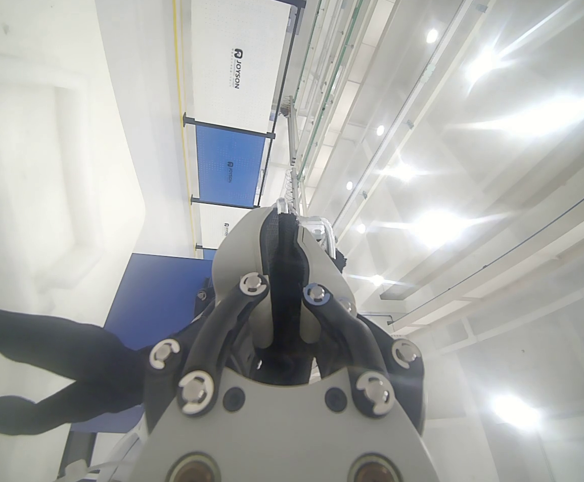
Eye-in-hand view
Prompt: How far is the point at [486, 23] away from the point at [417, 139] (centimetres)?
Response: 185.6 cm

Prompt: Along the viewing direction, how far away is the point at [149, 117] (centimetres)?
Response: 193.6 cm

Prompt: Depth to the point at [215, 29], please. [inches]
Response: 86.8 in

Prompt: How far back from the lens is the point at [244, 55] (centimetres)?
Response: 238.8 cm

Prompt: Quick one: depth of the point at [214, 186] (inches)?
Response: 142.1 in

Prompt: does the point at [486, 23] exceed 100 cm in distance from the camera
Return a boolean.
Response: true

